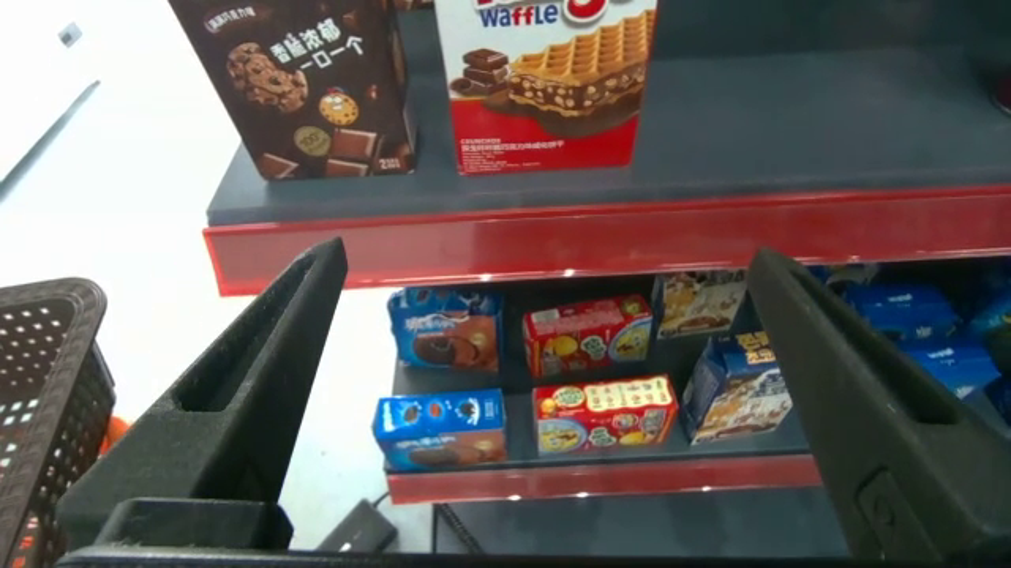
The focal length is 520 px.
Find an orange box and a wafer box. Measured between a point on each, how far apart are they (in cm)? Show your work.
Orange box: at (594, 415), depth ≈ 53.5 cm
Wafer box: at (545, 57), depth ≈ 23.7 cm
Gap in the image plane ≈ 24.8 cm
Depth gap = 53.5 - 23.7 = 29.8 cm
Total distance = √(gap in the image plane² + depth gap²) = √(24.8² + 29.8²) = 38.8 cm
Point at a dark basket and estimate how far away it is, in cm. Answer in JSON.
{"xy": [57, 396], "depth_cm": 28.5}
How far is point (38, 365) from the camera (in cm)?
35.5
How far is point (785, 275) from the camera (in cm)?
11.1
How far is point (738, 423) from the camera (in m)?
0.550
